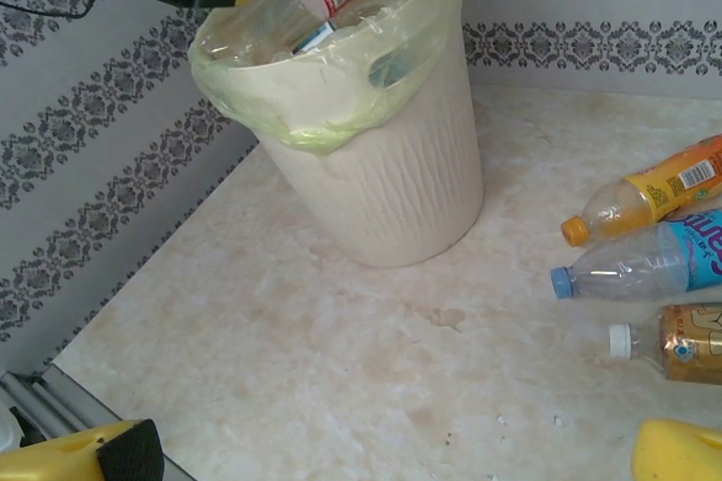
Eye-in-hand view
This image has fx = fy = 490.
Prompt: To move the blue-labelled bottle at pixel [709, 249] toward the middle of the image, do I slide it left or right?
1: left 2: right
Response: 1

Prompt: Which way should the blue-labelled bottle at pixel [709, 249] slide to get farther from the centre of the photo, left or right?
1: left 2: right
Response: 2

